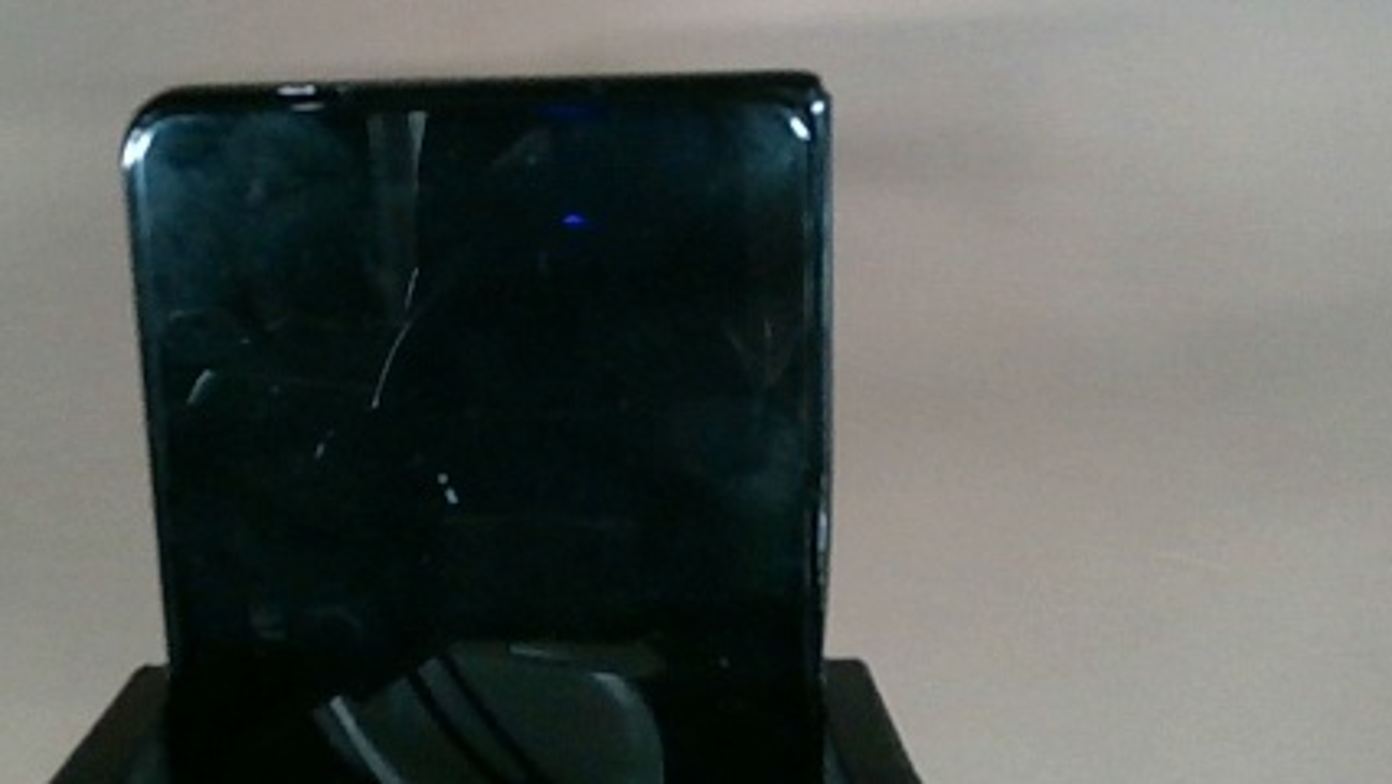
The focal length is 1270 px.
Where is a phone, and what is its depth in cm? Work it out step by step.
Pixel: (485, 341)
Opposite edges: (158, 534), (825, 534)
Apparent size = 825 - 158 = 667 px
True size ~ 7.1 cm
Depth = focal length * true size / apparent size = 1270 * 7.1 / 667 = 13.5 cm
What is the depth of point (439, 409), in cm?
13.0
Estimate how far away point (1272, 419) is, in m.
0.223
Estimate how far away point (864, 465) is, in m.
0.225
